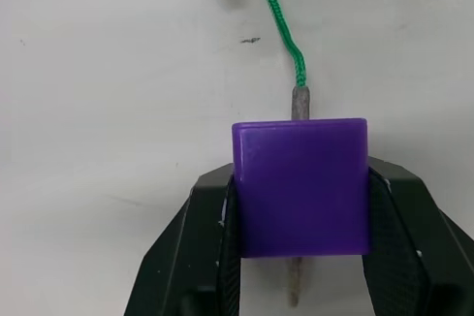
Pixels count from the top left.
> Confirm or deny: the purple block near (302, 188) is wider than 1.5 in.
no
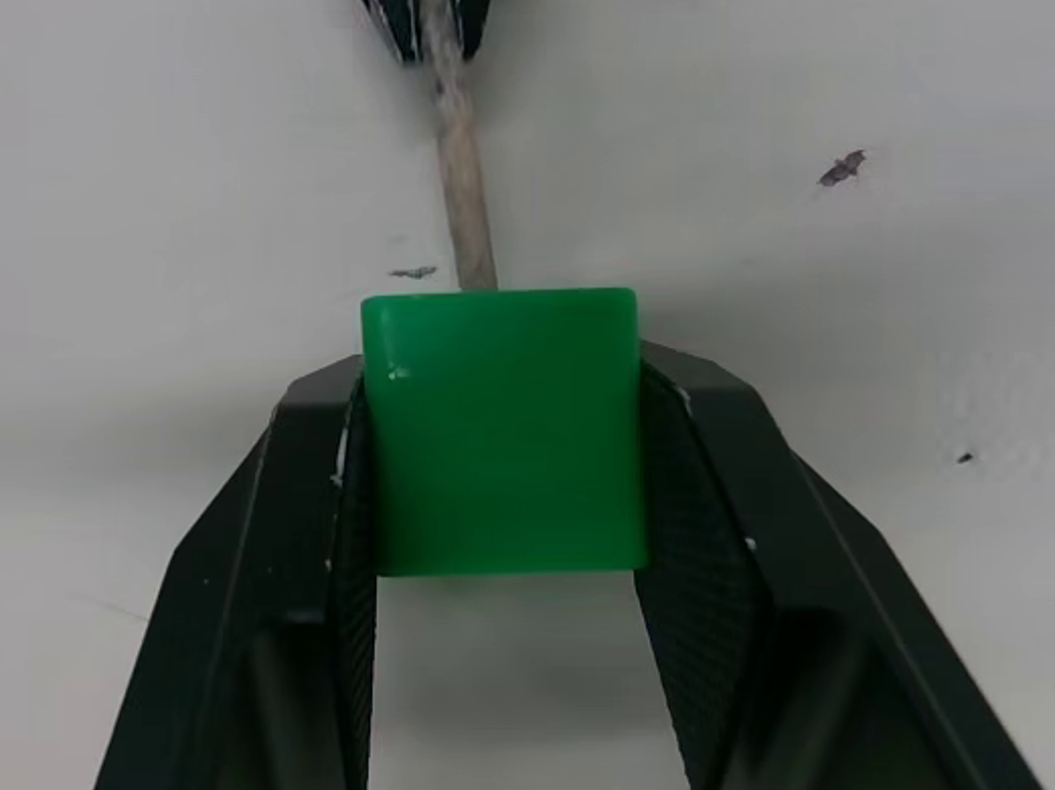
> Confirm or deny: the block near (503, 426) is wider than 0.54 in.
yes
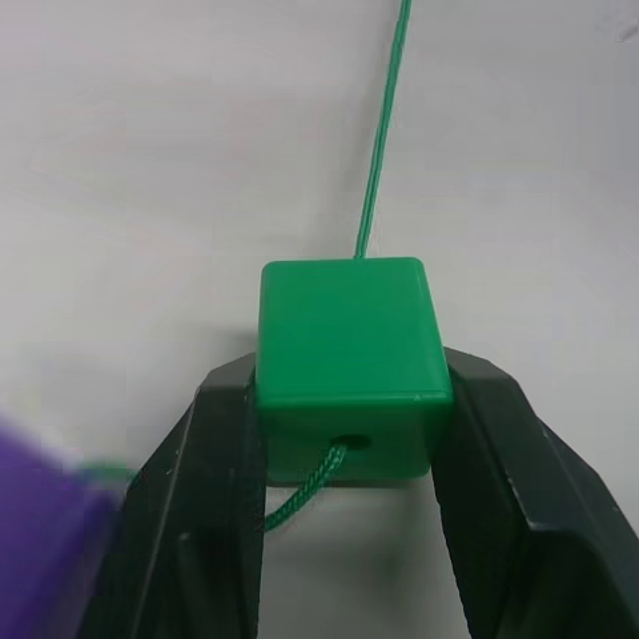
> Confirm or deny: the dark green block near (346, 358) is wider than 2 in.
no
